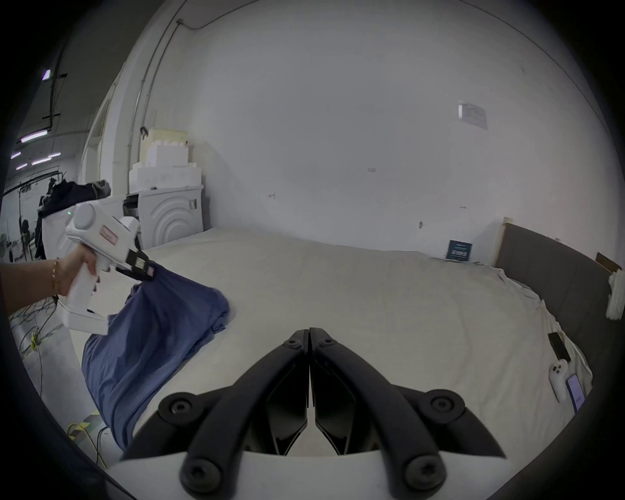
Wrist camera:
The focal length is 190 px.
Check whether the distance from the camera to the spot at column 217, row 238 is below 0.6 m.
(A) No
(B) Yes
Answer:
(A)
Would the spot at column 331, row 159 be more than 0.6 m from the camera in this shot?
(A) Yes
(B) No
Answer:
(A)
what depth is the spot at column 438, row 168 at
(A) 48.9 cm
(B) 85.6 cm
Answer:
(B)
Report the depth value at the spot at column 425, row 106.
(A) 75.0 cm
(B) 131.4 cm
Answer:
(A)
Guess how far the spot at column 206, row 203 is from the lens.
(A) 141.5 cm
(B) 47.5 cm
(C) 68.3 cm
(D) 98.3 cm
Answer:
(A)
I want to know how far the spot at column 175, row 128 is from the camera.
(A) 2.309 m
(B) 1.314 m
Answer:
(B)
